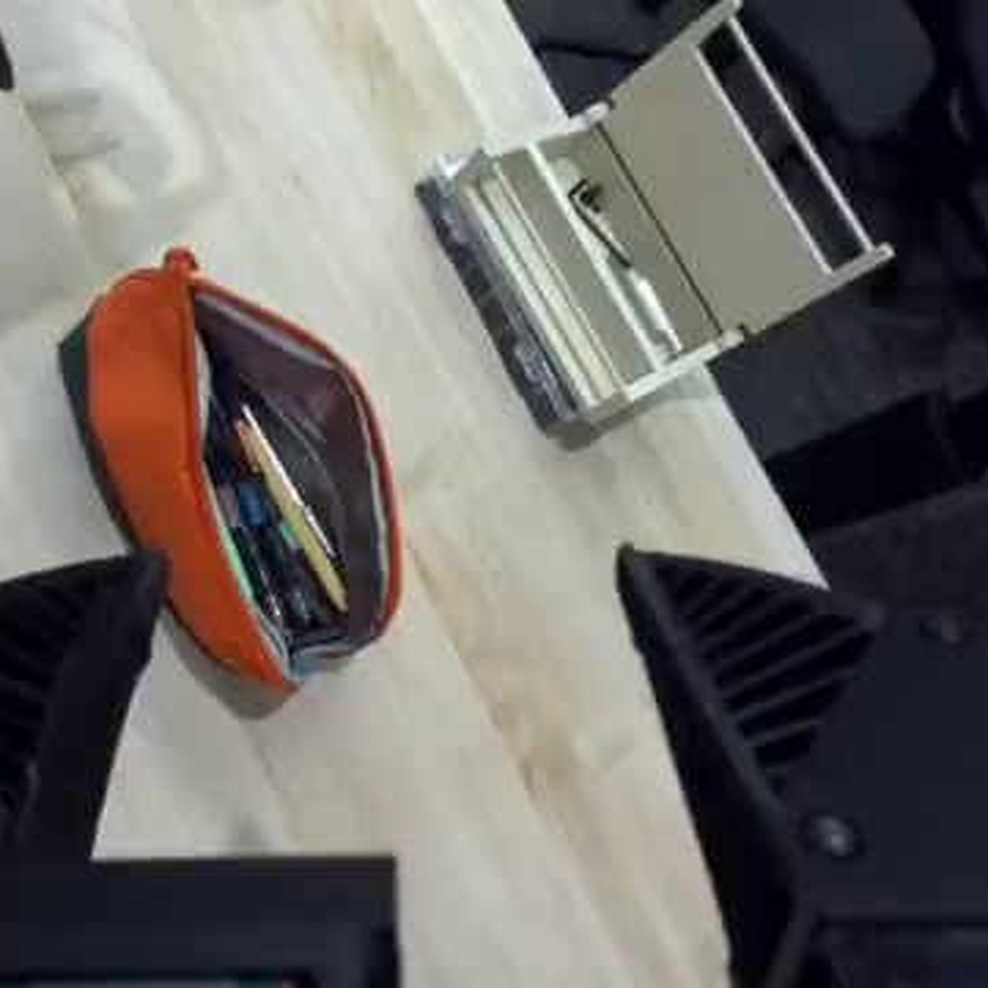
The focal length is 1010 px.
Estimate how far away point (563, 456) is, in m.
0.67
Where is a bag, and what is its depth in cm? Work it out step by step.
Pixel: (240, 509)
Edges: (128, 276), (360, 649)
Size in pixels = √((360 - 128)² + (649 - 276)²) = 439 px
Actual size ≈ 21.8 cm
Distance from the camera = focal length × actual size / size in pixels = 1010 × 21.8 / 439 = 50.2 cm
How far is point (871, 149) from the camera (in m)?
2.58
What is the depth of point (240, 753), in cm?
51.1
